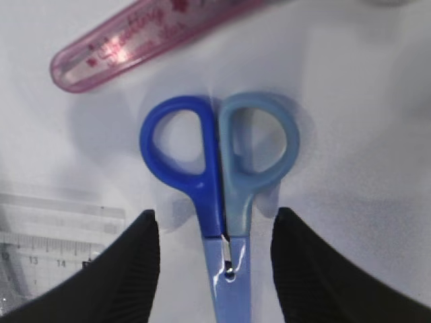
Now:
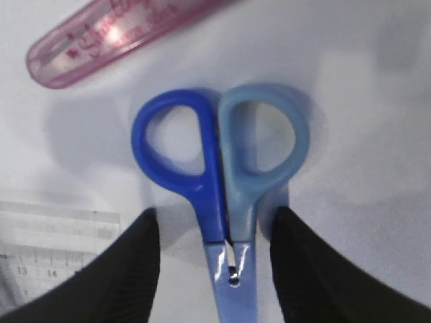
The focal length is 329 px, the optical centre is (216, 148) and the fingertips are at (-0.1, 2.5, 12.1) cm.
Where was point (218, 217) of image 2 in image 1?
[216, 213]
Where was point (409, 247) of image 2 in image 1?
[392, 246]
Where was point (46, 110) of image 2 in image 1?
[64, 112]
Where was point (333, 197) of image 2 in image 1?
[322, 197]
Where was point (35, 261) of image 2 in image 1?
[46, 251]
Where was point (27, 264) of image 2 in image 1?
[38, 254]
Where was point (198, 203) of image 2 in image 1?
[198, 200]
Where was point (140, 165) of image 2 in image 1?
[147, 163]
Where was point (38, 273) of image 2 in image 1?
[48, 263]
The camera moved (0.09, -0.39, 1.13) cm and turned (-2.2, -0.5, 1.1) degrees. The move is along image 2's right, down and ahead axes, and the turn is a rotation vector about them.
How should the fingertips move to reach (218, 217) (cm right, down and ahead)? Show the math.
Same point in image 1: (216, 213)
Lens distortion: small
With the camera's turn undone = (216, 213) rotated by (2.2, 0.5, -1.1) degrees = (220, 200)
Parallax in y = 200 - 217 = -17 px
Pixels from centre = 200 - 148 = 52 px
Depth = (focal length × move down - pixels from centre × move ahead) / parallax = (329 × (-0.39) - 52 × 1.13) / (-17) = (-128.31 - 58.76) / (-17) = -187.07 / (-17) = 11.0 cm
Right of the camera = (x - centre x) × depth / focal length = (218 - 216) × 11.0 / 329 = 0.1 cm
Down from the camera = (y - centre y) × depth / focal length = (217 - 148) × 11.0 / 329 = 2.3 cm
From the fingertips = (right, down, depth) - fingertips = (0.1, 2.3, 11.0) - (-0.1, 2.5, 12.1) = (0.2, -0.2, -1.1) cm
Would closing now pinch that exact spot? yes
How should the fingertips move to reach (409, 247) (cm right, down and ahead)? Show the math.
Same point in image 1: (392, 246)
Lens distortion: small
With the camera's turn undone = (392, 246) rotated by (2.2, 0.5, -1.1) degrees = (396, 229)
Parallax in y = 229 - 247 = -18 px
Pixels from centre = 229 - 148 = 81 px
Depth = (focal length × move down - pixels from centre × move ahead) / parallax = (329 × (-0.39) - 81 × 1.13) / (-18) = (-128.31 - 91.53) / (-18) = -219.84 / (-18) = 12.2 cm
Right of the camera = (x - centre x) × depth / focal length = (409 - 216) × 12.2 / 329 = 7.2 cm
Down from the camera = (y - centre y) × depth / focal length = (247 - 148) × 12.2 / 329 = 3.7 cm
From the fingertips = (right, down, depth) - fingertips = (7.2, 3.7, 12.2) - (-0.1, 2.5, 12.1) = (7.3, 1.2, 0.1) cm
Would closing now pinch that exact spot? no
